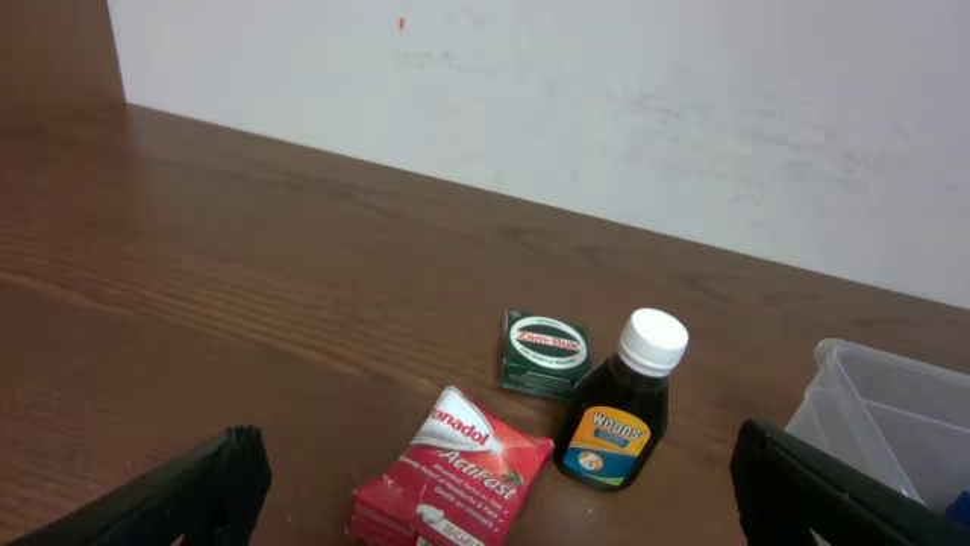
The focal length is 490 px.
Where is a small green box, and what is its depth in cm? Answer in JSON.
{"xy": [543, 358], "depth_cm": 33.5}
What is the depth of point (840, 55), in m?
0.490
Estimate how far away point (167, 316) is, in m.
0.337
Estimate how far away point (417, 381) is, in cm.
33.2
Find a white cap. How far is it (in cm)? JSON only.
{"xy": [652, 348], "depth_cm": 23.0}
